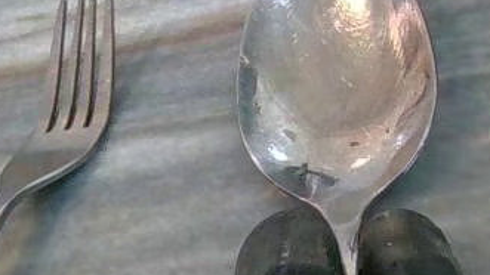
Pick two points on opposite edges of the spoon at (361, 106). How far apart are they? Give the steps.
True size ≈ 4.4 cm
Edges: (237, 97), (432, 112)
Size in pixels = √((432 − 237)² + (112 − 97)²) = 196 px
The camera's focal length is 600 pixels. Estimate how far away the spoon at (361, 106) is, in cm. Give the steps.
Distance from the camera = focal length × true size / size in pixels = 600 × 4.4 / 196 = 13.5 cm
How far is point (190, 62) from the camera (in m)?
0.162
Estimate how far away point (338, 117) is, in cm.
12.8
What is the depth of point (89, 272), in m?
0.124
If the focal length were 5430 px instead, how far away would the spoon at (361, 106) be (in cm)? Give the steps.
Distance from the camera = focal length × true size / size in pixels = 5430 × 4.4 / 196 = 121.9 cm
